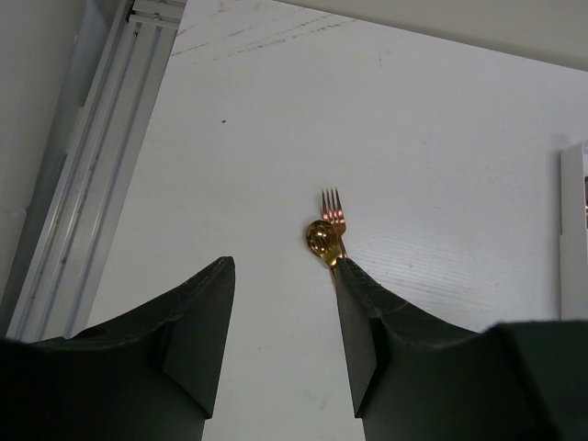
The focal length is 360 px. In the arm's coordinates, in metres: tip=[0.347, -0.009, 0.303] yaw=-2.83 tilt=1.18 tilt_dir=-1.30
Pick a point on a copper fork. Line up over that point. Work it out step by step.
Copper fork: at (332, 202)
Spot straight below the gripper: (267, 308)
Error right in the image ≈ 0.080 m
Error up in the image ≈ 0.133 m
Image right, in the arm's axes = (cos(yaw), sin(yaw)) = (cos(-2.83), sin(-2.83)) = (-0.952, -0.307)
Image up, in the arm's axes = (-sin(yaw), cos(yaw)) = (0.307, -0.952)
Move = error right × image right + error up × image up = 0.080 × (-0.952, -0.307) + 0.133 × (0.307, -0.952) = (-0.035, -0.151) m
New position = tip + move = (0.347, -0.009) + (-0.035, -0.151) = (0.312, -0.160) m
Distance to move = √((-0.035)² + (-0.151)²) = 0.155 m
Lined up to begin with (within 0.02 m)? 0.155 ≥ 0.02, so no
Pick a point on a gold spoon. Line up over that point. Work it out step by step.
Gold spoon: at (322, 234)
Spot straight below the gripper: (267, 308)
Error right in the image ≈ 0.064 m
Error up in the image ≈ 0.087 m
Image right, in the arm's axes = (cos(yaw), sin(yaw)) = (cos(-2.83), sin(-2.83)) = (-0.952, -0.307)
Image up, in the arm's axes = (-sin(yaw), cos(yaw)) = (0.307, -0.952)
Move = error right × image right + error up × image up = 0.064 × (-0.952, -0.307) + 0.087 × (0.307, -0.952) = (-0.034, -0.102) m
New position = tip + move = (0.347, -0.009) + (-0.034, -0.102) = (0.313, -0.111) m
Distance to move = √((-0.034)² + (-0.102)²) = 0.108 m
Lined up to begin with (within 0.02 m)? 0.108 ≥ 0.02, so no
